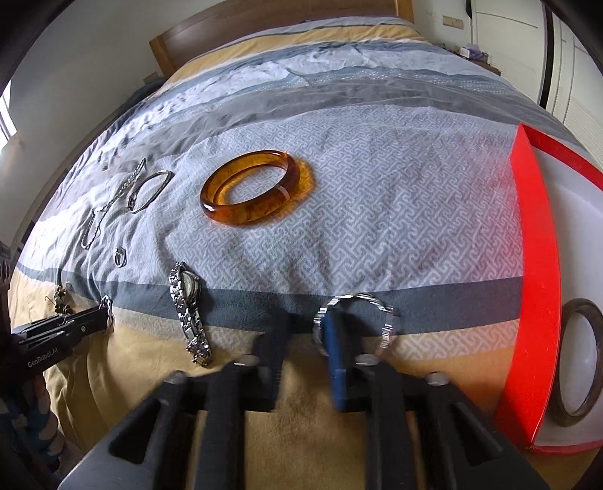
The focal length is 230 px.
From the camera's viewpoint, the closer of the spot at pixel column 227, row 231 and the spot at pixel column 303, row 359 is the spot at pixel column 303, row 359.
The straight-line distance between the spot at pixel column 286, row 170 and the spot at pixel column 286, row 124 is 8.3 centimeters.
The spot at pixel column 353, row 149 is at a depth of 15.7 centimeters.
Of the spot at pixel column 286, row 124 and the spot at pixel column 244, row 121, the one with the larger depth is the spot at pixel column 244, row 121.
The camera is separated from the spot at pixel column 286, row 170 by 14.9 centimeters.
The spot at pixel column 146, row 90 sits 112.2 centimeters from the camera.
The spot at pixel column 244, row 121 and the spot at pixel column 146, row 90 are 185.5 centimeters apart.
